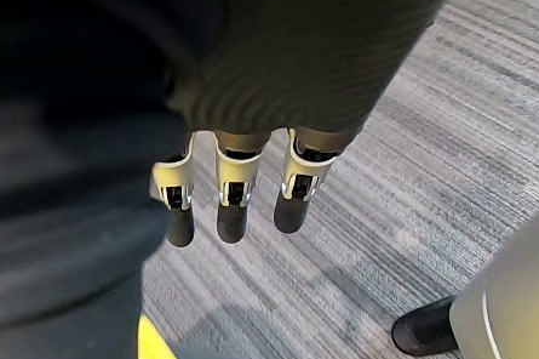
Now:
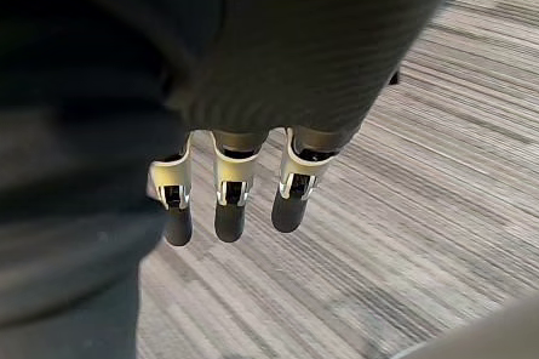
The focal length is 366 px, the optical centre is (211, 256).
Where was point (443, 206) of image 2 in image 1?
[464, 162]
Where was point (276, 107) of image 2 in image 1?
on the gripper
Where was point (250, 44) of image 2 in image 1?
on the gripper
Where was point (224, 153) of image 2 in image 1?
on the gripper
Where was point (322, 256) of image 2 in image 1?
[331, 208]
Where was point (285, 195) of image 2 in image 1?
on the gripper
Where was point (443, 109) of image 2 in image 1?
[475, 57]
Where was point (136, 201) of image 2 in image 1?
on the gripper
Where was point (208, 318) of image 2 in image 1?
[208, 266]
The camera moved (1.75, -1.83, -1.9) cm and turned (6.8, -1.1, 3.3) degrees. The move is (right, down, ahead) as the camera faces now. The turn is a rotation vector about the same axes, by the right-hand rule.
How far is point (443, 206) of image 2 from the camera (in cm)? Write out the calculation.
In image 1: (464, 162)
Lens distortion: small
Without the rotation = (464, 162) rotated by (-6.8, 1.1, -3.3) degrees = (463, 192)
Parallax in x = 463 - 443 = 20 px
Pixels from centre = 463 - 211 = 252 px
Depth = (focal length · move right - pixels from centre · move ahead) / parallax = (366 · 1.75 - 252 · (-1.9)) / 20 = (640.5 - (-478.8)) / 20 = 1119.3 / 20 = 56.0 cm
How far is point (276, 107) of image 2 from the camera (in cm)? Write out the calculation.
In image 1: it moves with the camera, so can't triangulate
Depth ≈ 7.7 cm
